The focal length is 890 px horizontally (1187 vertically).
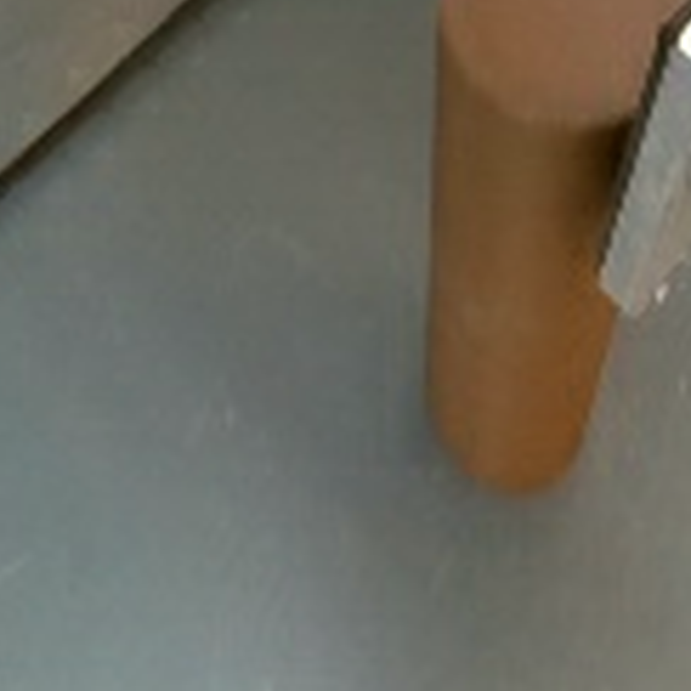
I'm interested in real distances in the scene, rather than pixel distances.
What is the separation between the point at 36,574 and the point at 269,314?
7.3 cm

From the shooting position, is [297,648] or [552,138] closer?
[552,138]

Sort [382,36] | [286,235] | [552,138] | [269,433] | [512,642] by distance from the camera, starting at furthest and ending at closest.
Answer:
[382,36], [286,235], [269,433], [512,642], [552,138]

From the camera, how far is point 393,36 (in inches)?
10.76

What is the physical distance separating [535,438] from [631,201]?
77mm

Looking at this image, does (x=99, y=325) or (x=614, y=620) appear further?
(x=99, y=325)

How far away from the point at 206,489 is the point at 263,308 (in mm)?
40

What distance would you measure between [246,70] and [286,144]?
2.6 cm

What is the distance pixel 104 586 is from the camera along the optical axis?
210mm

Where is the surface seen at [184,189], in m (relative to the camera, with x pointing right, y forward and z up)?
(-0.046, 0.253, 0.034)

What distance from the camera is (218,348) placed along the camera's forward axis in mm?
233

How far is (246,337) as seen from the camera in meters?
0.234

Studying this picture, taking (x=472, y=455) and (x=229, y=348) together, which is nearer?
(x=472, y=455)

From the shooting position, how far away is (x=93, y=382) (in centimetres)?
23.1

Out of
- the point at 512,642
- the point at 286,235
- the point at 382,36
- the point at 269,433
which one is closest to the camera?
the point at 512,642

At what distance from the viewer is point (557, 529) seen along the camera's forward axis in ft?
0.691

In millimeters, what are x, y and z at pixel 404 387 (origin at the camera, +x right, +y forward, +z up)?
(15, 226, -8)

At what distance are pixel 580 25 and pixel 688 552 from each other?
0.110 m

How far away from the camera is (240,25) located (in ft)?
0.911

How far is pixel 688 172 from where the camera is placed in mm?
114

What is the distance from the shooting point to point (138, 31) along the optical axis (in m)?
0.265

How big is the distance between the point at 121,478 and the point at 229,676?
0.150ft

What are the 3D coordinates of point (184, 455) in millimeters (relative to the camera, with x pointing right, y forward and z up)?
(-39, 222, -20)
